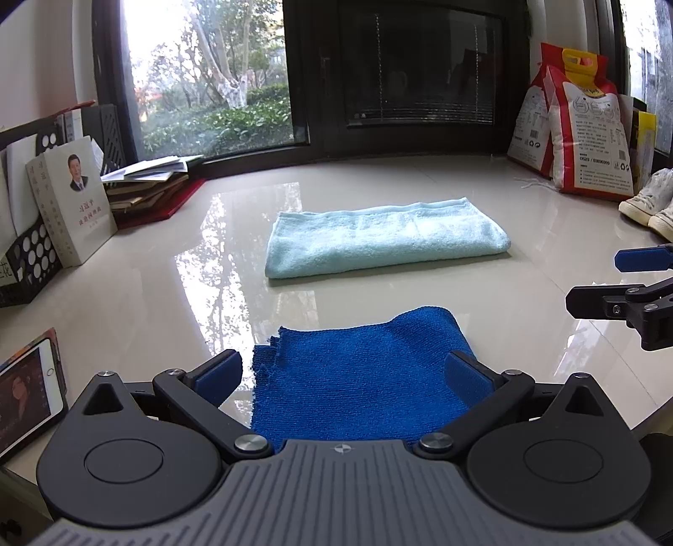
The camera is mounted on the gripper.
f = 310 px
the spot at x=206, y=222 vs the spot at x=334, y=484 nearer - The spot at x=334, y=484.
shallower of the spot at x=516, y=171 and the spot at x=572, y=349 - The spot at x=572, y=349.
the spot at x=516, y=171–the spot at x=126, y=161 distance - 116 cm.
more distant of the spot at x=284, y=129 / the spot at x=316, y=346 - The spot at x=284, y=129.
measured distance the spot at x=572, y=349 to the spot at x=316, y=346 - 24 cm.
